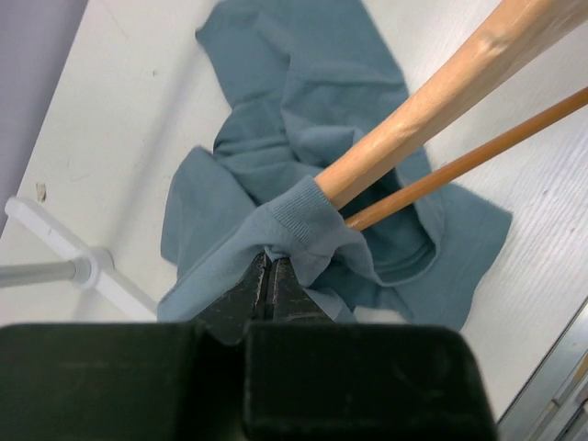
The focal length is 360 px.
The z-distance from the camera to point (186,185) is 373 millimeters.
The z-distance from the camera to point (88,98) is 516 millimeters.
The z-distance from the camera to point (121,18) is 494 millimeters.
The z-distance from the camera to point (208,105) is 441 millimeters.
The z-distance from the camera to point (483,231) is 313 millimeters.
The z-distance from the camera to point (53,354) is 33 millimeters.
